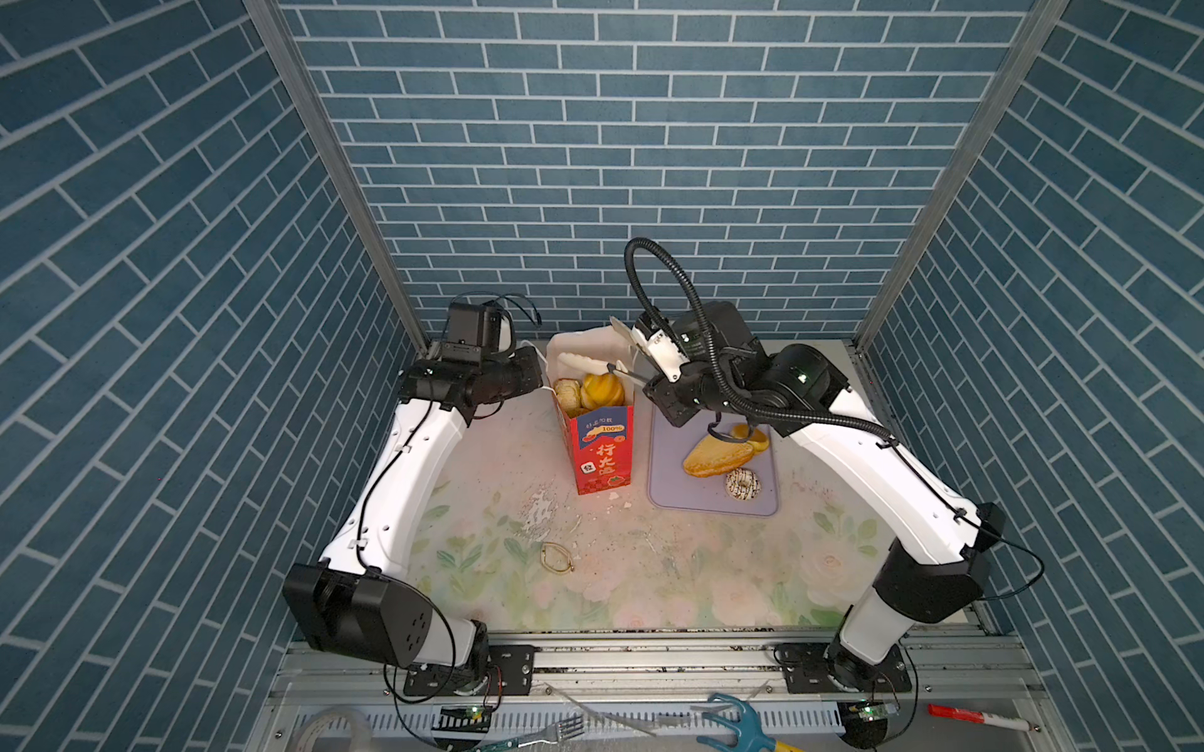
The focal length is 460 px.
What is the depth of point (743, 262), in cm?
109.6
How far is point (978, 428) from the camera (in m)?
0.869
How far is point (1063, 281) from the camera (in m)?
0.701
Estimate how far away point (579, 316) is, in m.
1.234
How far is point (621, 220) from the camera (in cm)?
101.1
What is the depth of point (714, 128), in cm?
86.8
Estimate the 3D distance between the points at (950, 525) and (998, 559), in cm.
57.9
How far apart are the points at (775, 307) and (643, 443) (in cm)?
50.8
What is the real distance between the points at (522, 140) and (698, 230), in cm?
40.6
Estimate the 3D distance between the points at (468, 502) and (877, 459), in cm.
78.2
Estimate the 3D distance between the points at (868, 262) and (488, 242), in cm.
88.8
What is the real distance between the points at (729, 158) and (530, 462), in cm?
75.2
